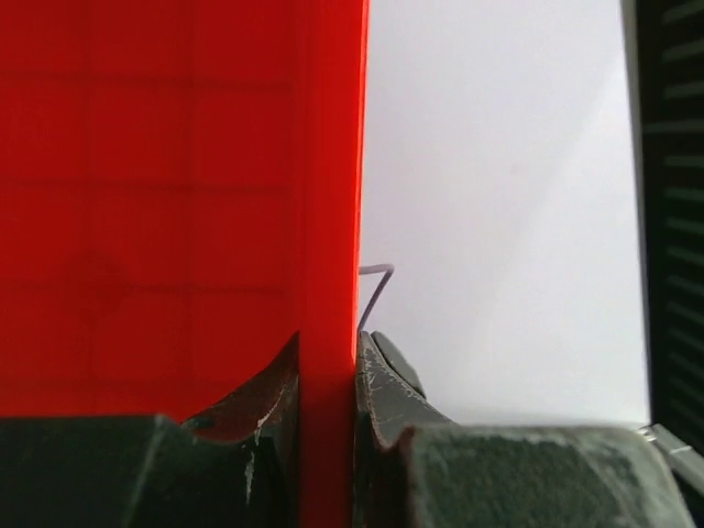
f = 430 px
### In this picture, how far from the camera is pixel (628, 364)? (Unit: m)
Estimated at 0.717 m.

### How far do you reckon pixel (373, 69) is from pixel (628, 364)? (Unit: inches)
Looks like 24.9 in.

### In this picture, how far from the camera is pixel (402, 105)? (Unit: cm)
Around 59.4 cm.

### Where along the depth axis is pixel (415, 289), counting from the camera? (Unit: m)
Close to 0.659 m.

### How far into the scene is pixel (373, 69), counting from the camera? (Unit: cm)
Somewhere near 58.0 cm.

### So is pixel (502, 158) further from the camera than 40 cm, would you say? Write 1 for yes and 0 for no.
1

